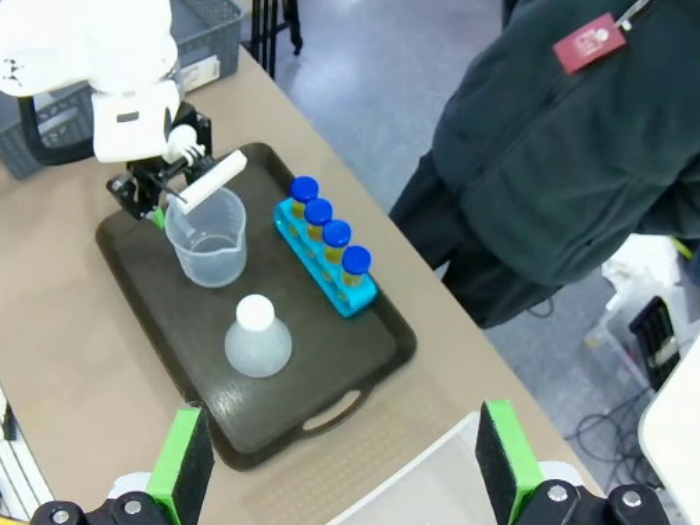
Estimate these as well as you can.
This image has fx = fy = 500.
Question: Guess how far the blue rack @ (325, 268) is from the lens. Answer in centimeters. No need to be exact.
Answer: Approx. 63 centimeters

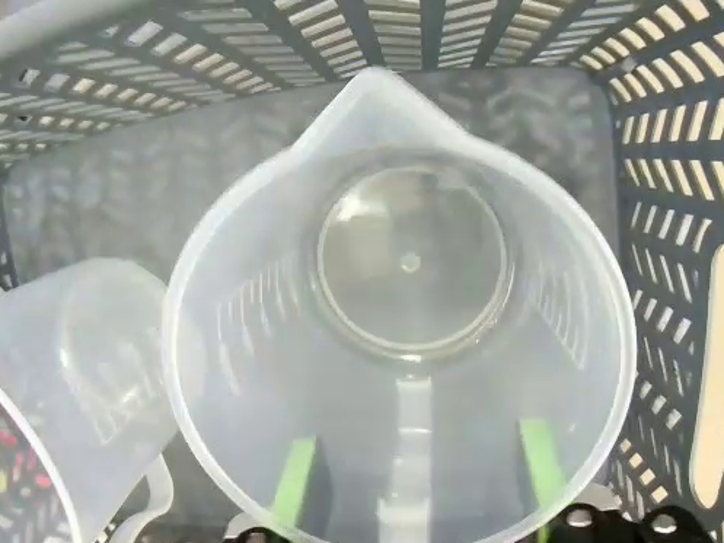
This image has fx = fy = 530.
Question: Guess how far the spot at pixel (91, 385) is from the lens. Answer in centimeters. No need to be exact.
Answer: Approx. 14 centimeters

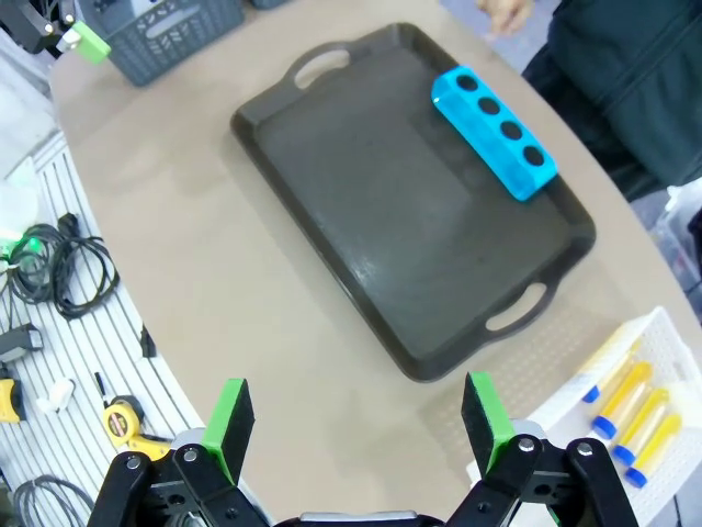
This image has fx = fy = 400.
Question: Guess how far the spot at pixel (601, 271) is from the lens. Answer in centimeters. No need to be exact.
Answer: Approx. 43 centimeters

